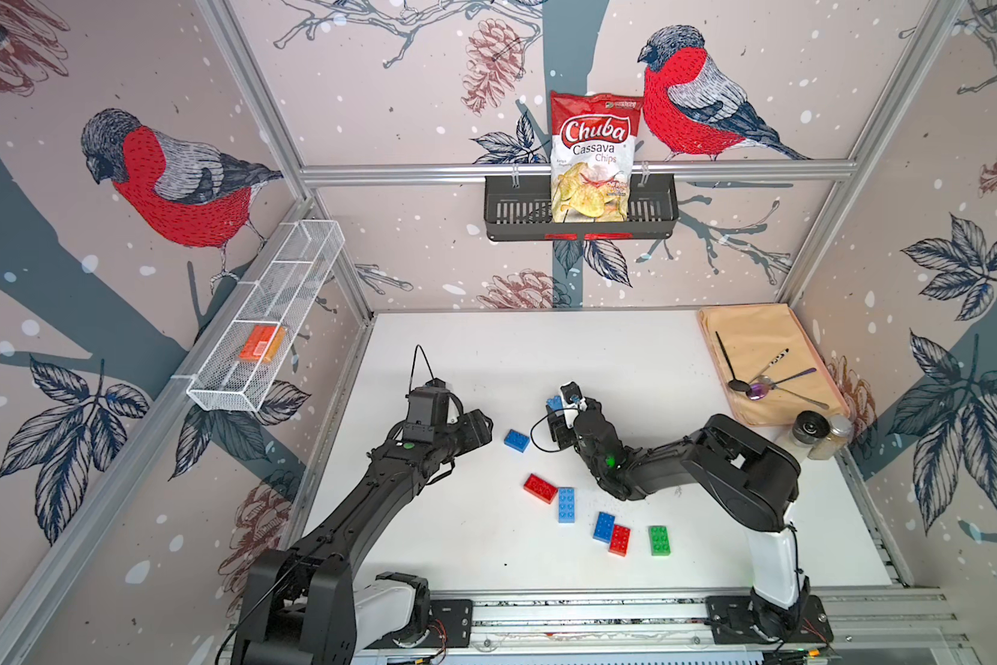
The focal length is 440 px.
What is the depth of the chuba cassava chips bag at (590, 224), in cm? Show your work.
Actual size ≈ 14.9 cm
Edge pixels: (554, 223), (625, 224)
Size in the image = sqrt((625 - 554)^2 + (224 - 223)^2) = 71 px
Depth = focal length * actual size / size in the image = 440 * 14.9 / 71 = 92.3 cm
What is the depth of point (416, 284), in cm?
122.2
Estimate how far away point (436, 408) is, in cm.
69.2
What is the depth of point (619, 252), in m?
1.169
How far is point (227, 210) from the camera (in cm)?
77.6
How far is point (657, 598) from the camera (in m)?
0.781
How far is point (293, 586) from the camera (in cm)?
44.7
